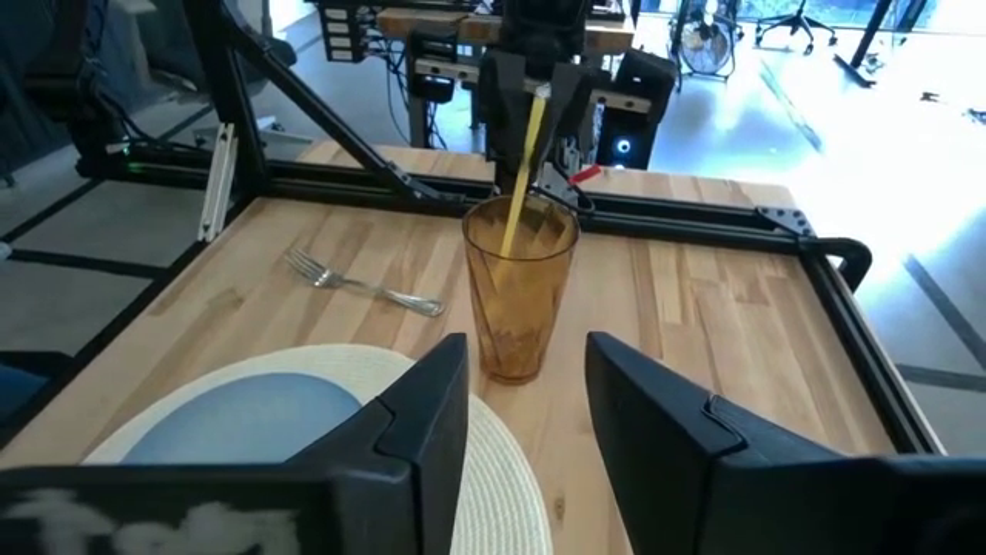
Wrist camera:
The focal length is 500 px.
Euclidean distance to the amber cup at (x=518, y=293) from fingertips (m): 0.272
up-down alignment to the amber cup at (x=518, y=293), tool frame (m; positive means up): -0.091
